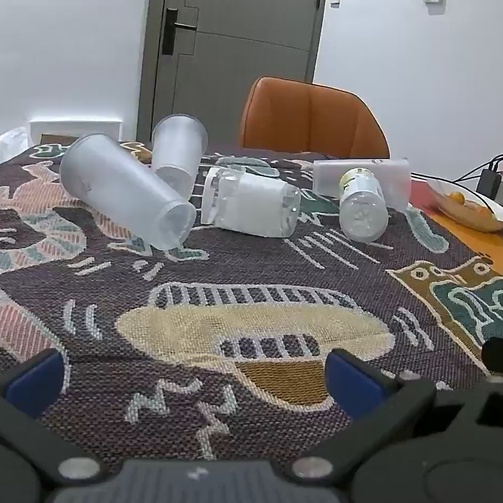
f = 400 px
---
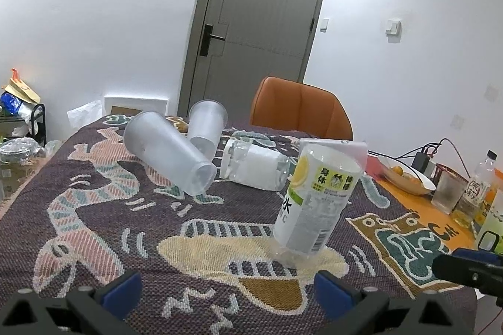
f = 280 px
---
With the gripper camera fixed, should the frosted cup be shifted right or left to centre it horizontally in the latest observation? Right.
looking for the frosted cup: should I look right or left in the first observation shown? Left.
